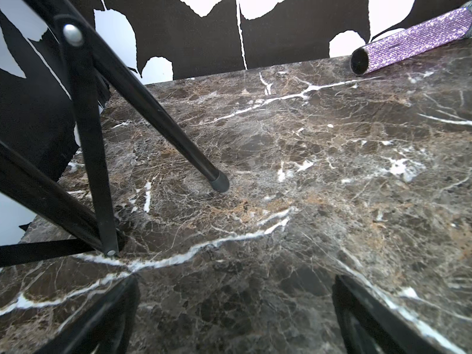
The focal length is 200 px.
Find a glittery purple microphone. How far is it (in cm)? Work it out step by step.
Location: (414, 40)
Endpoints: (419, 23), (430, 49)
Apparent size = √((430 − 419)² + (49 − 23)²) = 28 px
Real size ≈ 4.2 cm
Distance = focal length × real size / apparent size = 200 × 4.2 / 28 = 30.0 cm
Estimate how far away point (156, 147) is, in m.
0.27
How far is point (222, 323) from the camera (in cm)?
14.1
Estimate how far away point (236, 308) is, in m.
0.14
